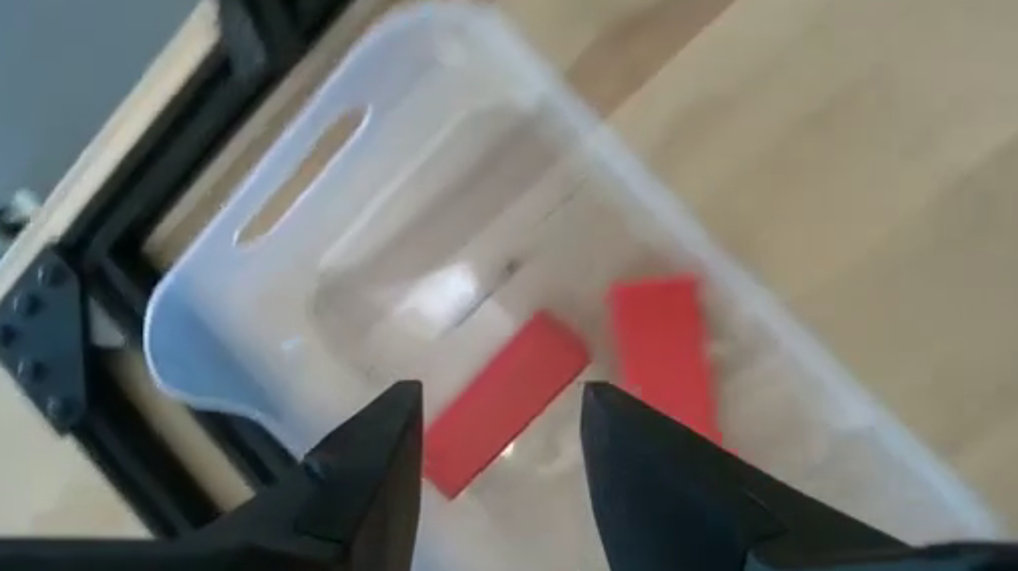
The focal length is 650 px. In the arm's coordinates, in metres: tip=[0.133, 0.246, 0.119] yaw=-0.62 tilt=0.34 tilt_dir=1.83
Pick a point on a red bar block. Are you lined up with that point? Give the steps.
Red bar block: pixel (536, 366)
Going straight down, the gripper lands at: (580, 307)
Gap right in the picture ≈ -0.014 m
Gap up in the picture ≈ -0.018 m
Picture right, in the arm's axes = (cos(yaw), sin(yaw)) = (cos(-0.62), sin(-0.62)) = (0.814, -0.581)
Picture up, in the arm's axes = (-sin(yaw), cos(yaw)) = (0.581, 0.814)
Move = gap right × picture right + gap up × picture up = -0.014 × (0.814, -0.581) + (-0.018) × (0.581, 0.814) = (-0.022, -0.007) m
Target = tip + move = (0.133, 0.246) + (-0.022, -0.007) = (0.111, 0.239) m
Distance to move = √((-0.022)² + (-0.007)²) = 0.023 m
Lined up (within 0.02 m)? 0.023 ≥ 0.02, so no
